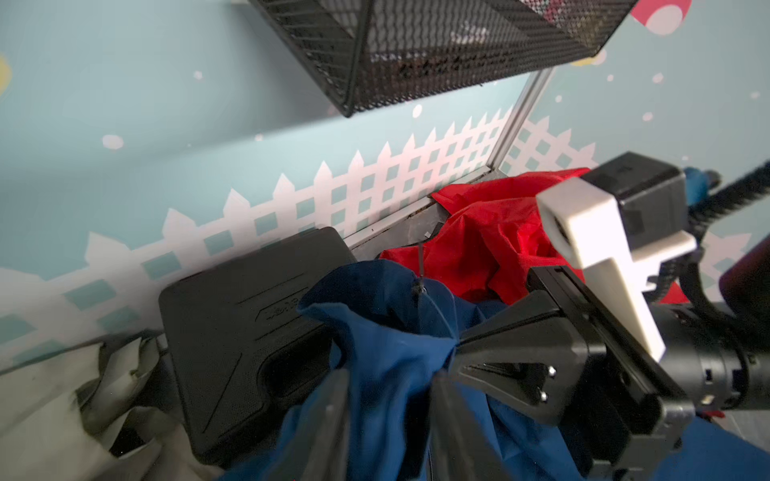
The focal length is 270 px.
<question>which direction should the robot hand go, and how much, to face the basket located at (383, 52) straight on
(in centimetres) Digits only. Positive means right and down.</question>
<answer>[-0.2, -10.1]</answer>
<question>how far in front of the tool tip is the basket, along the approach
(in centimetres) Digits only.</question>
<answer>7.9</answer>
